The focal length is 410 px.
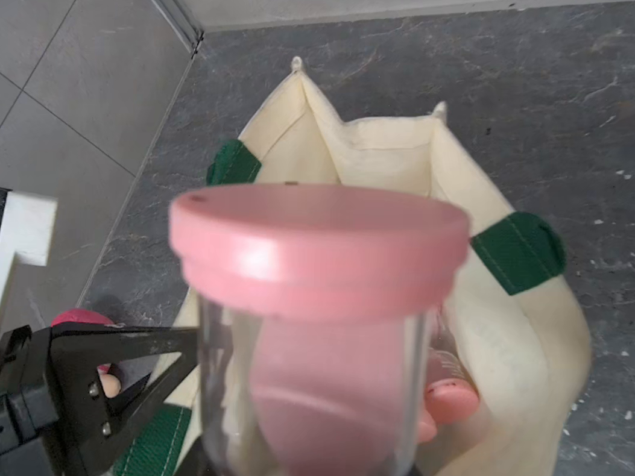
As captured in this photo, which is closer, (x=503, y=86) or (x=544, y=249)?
(x=544, y=249)

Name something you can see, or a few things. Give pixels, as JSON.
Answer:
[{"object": "hourglass", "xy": [318, 301]}]

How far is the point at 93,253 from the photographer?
652 millimetres

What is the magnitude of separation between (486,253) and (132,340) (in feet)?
0.66

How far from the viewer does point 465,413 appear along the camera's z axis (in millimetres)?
297

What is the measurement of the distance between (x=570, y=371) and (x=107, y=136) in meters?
0.68

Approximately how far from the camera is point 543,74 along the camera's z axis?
470mm

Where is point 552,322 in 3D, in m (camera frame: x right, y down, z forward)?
(0.123, 0.041, 0.218)

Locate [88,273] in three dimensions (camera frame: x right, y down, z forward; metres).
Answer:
(-0.371, 0.053, 0.649)

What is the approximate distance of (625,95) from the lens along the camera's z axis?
43.0cm

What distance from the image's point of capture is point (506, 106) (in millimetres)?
471

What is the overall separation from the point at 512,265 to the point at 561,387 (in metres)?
0.06

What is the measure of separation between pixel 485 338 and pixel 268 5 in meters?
0.62

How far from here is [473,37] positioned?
1.713ft

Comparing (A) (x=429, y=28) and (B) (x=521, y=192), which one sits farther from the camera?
(A) (x=429, y=28)

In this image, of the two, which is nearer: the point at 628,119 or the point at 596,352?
the point at 596,352

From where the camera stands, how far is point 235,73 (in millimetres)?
662

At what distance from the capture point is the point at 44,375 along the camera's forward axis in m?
0.17
